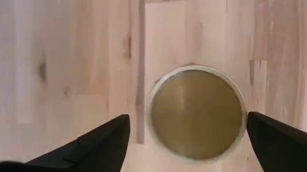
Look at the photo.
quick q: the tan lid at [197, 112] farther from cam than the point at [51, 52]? no
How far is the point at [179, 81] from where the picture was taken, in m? 0.114
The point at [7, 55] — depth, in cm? 28.2
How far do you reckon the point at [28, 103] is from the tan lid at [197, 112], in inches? 9.8
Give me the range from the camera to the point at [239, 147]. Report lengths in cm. 21.0
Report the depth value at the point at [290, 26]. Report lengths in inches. 7.6
